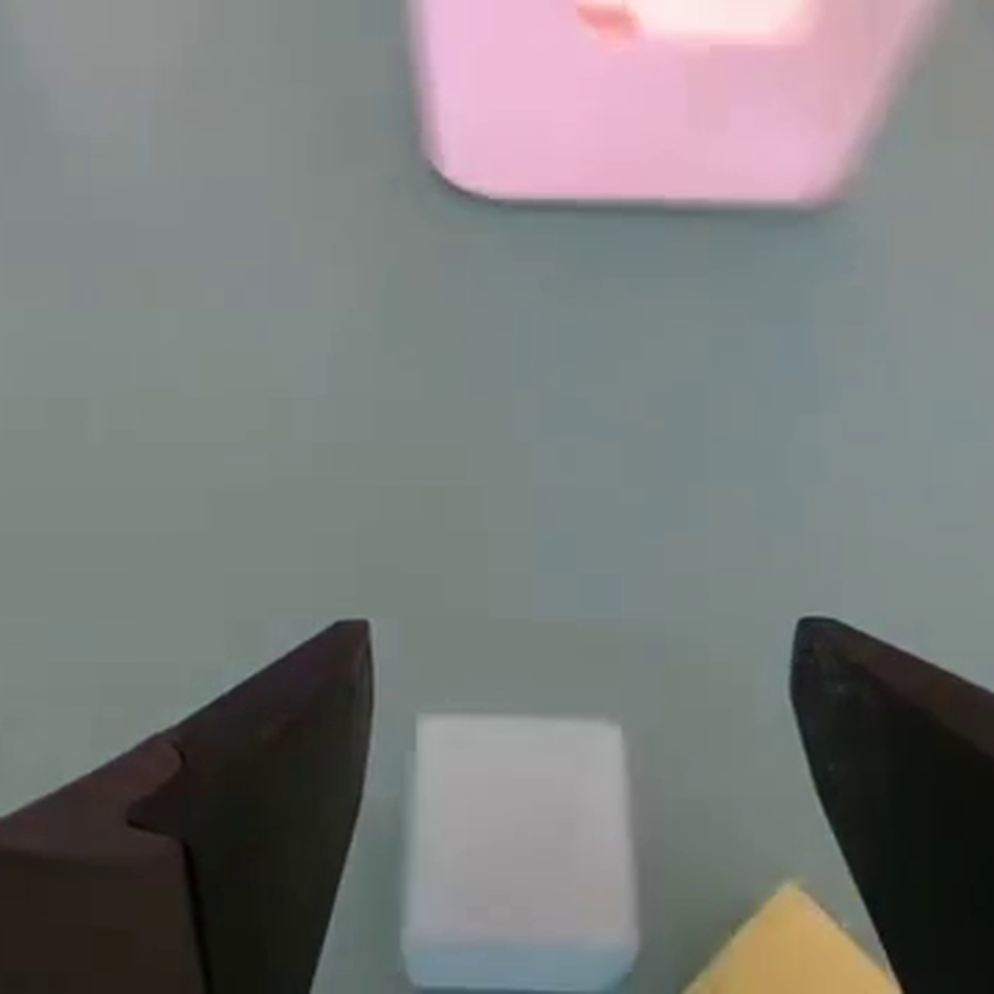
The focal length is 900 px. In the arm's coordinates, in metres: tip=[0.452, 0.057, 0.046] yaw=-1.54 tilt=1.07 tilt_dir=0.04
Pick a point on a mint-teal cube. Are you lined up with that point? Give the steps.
Mint-teal cube: at (517, 843)
Where the gripper would land if lowered straight down: (565, 756)
Gap right in the picture ≈ -0.007 m
Gap up in the picture ≈ -0.013 m
Picture right, in the arm's axes = (cos(yaw), sin(yaw)) = (cos(-1.54), sin(-1.54)) = (0.031, -1.000)
Picture up, in the arm's axes = (-sin(yaw), cos(yaw)) = (1.000, 0.031)
Move = gap right × picture right + gap up × picture up = -0.007 × (0.031, -1.000) + (-0.013) × (1.000, 0.031) = (-0.013, 0.007) m
New position = tip + move = (0.452, 0.057) + (-0.013, 0.007) = (0.439, 0.064) m
Length of the move = √((-0.013)² + 0.007²) = 0.015 m
Lined up (within 0.02 m)? 0.015 < 0.02, so yes
